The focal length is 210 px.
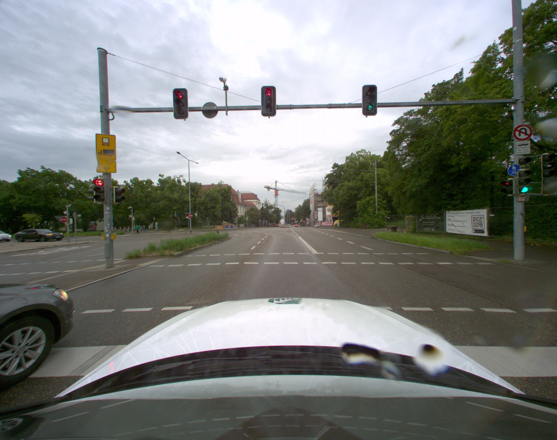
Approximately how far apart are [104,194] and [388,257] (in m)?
63.9

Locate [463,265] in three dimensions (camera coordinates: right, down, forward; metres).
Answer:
(6.12, 1.56, 7.04)

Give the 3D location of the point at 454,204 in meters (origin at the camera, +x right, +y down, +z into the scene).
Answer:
(13.12, -1.09, 15.87)

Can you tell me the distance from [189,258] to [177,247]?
2238 mm

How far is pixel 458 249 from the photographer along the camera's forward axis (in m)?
9.67

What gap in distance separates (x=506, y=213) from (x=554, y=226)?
18.6 feet

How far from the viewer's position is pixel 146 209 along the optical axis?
49.0 metres

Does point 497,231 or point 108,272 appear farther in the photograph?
point 497,231

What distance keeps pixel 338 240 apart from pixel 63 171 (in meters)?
62.2

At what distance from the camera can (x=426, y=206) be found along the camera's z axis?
19024mm

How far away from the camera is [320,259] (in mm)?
8012

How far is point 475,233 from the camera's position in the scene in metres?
14.3

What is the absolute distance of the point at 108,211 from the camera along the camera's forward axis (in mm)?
45703

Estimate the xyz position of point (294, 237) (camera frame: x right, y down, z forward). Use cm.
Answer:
(112, 172, 1926)

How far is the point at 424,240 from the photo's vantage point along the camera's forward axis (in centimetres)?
1191

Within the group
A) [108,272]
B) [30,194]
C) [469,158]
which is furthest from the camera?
[30,194]

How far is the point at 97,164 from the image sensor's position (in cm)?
747

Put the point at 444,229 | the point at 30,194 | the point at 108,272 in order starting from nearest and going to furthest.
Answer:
the point at 108,272 → the point at 444,229 → the point at 30,194

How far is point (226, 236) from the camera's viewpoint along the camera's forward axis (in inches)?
756

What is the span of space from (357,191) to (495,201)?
22.8 m

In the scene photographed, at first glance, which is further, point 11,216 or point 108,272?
point 11,216

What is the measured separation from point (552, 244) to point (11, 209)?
265 feet

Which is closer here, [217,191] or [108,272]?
[108,272]
